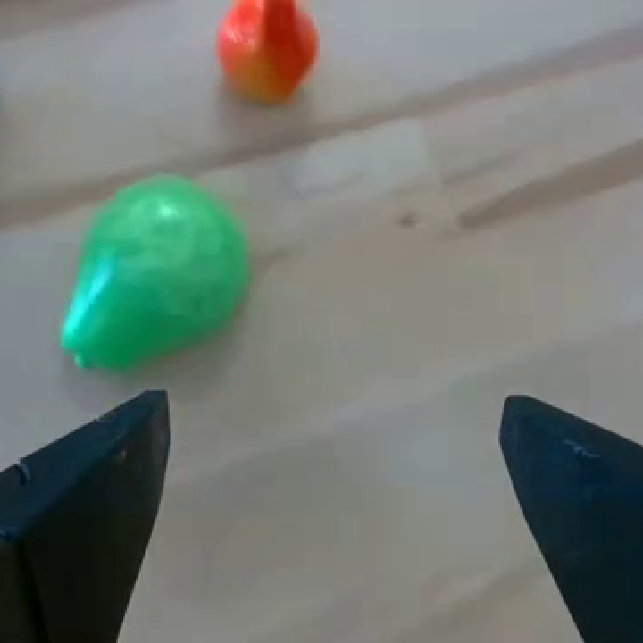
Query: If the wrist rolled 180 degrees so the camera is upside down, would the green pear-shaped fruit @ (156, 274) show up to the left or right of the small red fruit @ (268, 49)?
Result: Right.
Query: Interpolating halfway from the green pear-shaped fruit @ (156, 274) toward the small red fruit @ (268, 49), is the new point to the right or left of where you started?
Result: Right.
